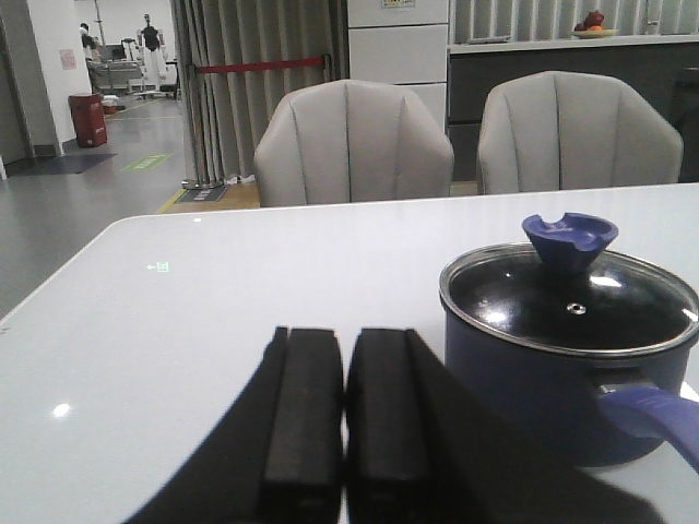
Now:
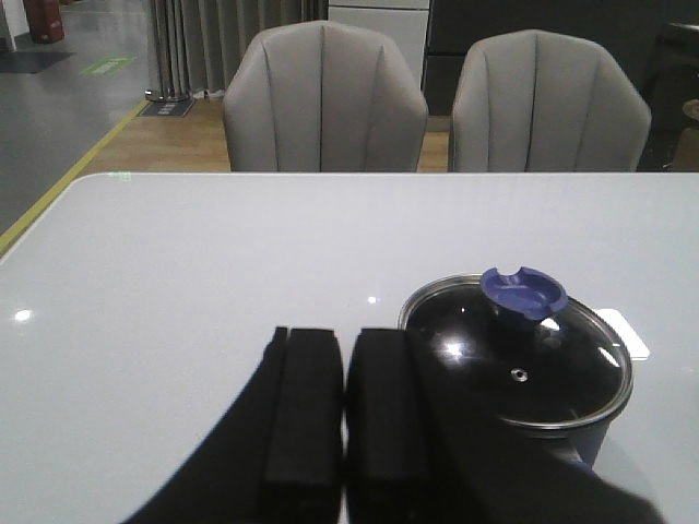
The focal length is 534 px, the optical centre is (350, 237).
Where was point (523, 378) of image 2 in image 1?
[581, 311]
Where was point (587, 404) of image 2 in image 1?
[657, 333]
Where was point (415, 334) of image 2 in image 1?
on the gripper
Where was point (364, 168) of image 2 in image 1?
hidden
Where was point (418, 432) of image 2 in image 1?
on the gripper
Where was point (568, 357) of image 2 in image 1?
[629, 295]
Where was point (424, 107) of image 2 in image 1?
[449, 149]
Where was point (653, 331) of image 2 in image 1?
out of view
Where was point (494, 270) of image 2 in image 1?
[536, 216]
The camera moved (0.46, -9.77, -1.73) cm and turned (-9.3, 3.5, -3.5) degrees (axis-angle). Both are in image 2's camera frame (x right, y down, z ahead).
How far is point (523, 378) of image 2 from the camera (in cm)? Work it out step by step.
In image 1: (581, 311)
Lens distortion: small
Corrected for the turn = (581, 311) rotated by (9.3, -3.5, 3.5) degrees = (539, 236)
Disparity in y = 236 − 378 = -142 px
Pixels from centre = 236 − 237 = -1 px
Depth = (focal length × move down − pixels from centre × move ahead) / disparity = (534 × (-9.77) − (-1) × (-1.73)) / (-142) = (-5217.18 − 1.73) / (-142) = -5218.91 / (-142) = 36.8 cm
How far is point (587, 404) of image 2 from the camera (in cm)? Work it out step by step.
In image 1: (657, 333)
Lens distortion: small
Corrected for the turn = (657, 333) rotated by (9.3, -3.5, 3.5) degrees = (607, 260)
Disparity in y = 260 − 404 = -144 px
Pixels from centre = 260 − 237 = 23 px
Depth = (focal length × move down − pixels from centre × move ahead) / disparity = (534 × (-9.77) − 23 × (-1.73)) / (-144) = (-5217.18 − (-39.79)) / (-144) = -5177.39 / (-144) = 36.0 cm
